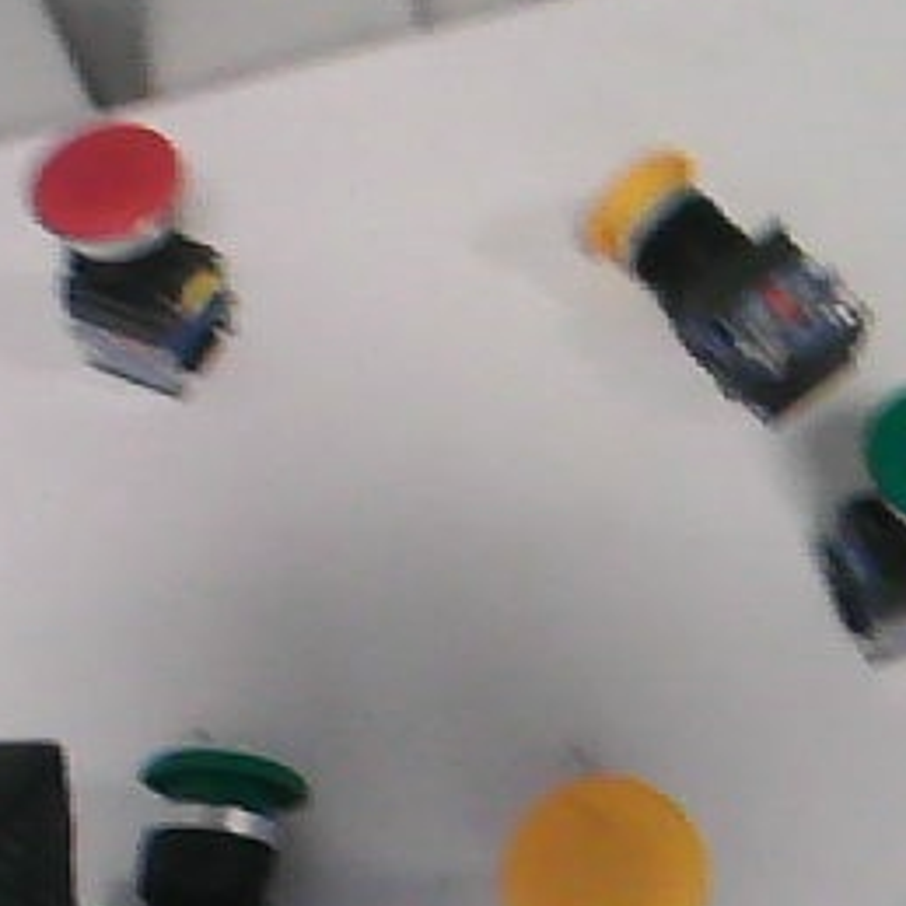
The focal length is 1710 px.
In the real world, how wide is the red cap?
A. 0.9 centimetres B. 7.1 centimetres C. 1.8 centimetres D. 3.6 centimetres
D.
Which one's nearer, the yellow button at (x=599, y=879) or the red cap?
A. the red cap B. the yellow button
B.
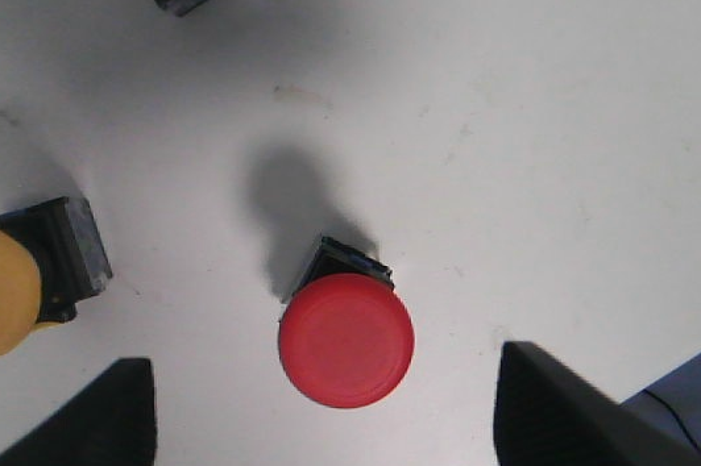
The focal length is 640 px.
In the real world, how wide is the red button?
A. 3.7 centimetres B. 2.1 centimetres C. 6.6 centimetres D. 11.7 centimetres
A.
